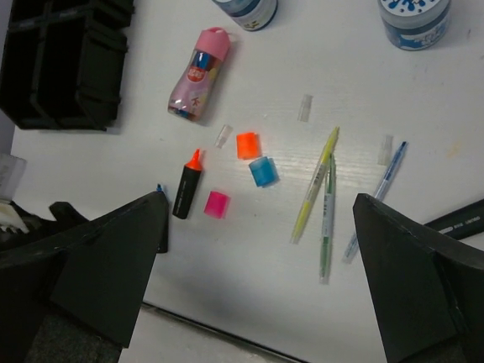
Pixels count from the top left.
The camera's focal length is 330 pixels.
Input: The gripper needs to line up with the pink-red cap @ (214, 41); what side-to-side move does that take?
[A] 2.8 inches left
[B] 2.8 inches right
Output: A
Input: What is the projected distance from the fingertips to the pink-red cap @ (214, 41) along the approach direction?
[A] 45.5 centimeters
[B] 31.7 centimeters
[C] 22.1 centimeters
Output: B
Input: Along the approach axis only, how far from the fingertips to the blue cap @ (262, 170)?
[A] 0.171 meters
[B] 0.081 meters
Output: A
